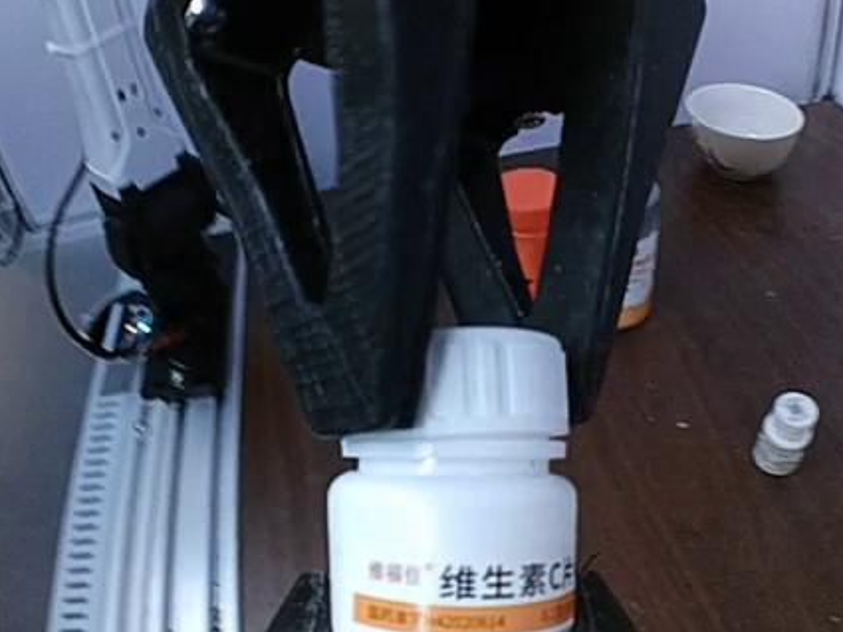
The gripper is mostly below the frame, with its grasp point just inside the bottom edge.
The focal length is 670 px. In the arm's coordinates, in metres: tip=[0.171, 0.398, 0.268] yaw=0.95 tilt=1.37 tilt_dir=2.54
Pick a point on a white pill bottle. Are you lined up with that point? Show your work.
White pill bottle: pixel (459, 573)
Where the gripper would land if lowered vertically: (458, 609)
Offset right in the picture ~ 0.003 m
Offset up in the picture ~ -0.009 m, after correcting for the viewing angle (in raw pixels, the point is above the landing spot)
Picture right, in the arm's axes = (cos(yaw), sin(yaw)) = (cos(0.95), sin(0.95)) = (0.582, 0.813)
Picture up, in the arm's axes = (-sin(yaw), cos(yaw)) = (-0.813, 0.582)
Move = offset right * picture right + offset up * picture up = 0.003 * (0.582, 0.813) + (-0.009) * (-0.813, 0.582) = (0.009, -0.003) m
Goal = tip + move = (0.171, 0.398) + (0.009, -0.003) = (0.180, 0.395) m
Distance to move = sqrt(0.009**2 + (-0.003)**2) = 0.009 m
Lined up (within 0.02 m)? 0.009 < 0.02, so yes
